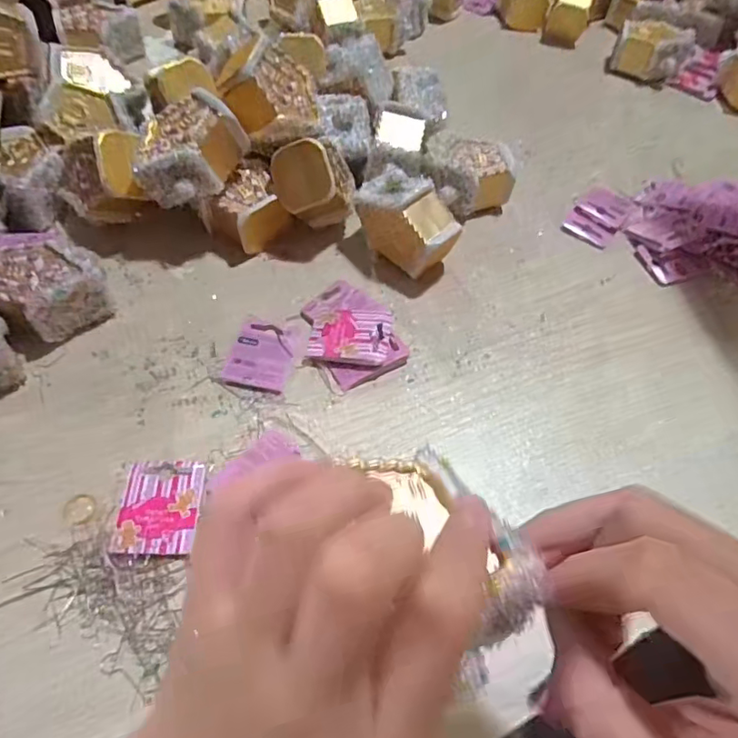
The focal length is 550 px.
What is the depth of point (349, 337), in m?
0.403
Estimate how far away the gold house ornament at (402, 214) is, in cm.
44.6
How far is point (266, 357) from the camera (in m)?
0.394
